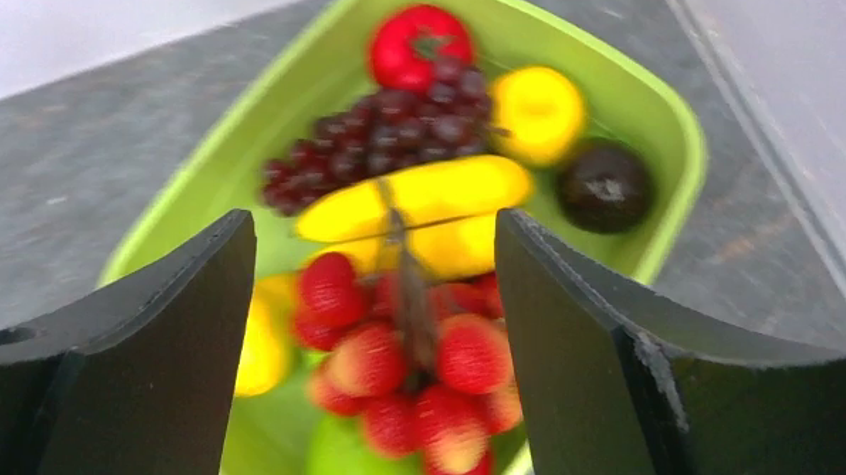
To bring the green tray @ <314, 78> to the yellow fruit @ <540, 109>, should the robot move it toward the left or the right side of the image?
right
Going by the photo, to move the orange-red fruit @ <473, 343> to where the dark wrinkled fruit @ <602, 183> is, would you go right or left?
right
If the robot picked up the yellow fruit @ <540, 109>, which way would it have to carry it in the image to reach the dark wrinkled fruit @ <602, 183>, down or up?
down
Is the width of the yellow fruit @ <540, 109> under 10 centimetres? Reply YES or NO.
YES
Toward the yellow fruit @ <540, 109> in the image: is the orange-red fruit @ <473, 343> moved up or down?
up
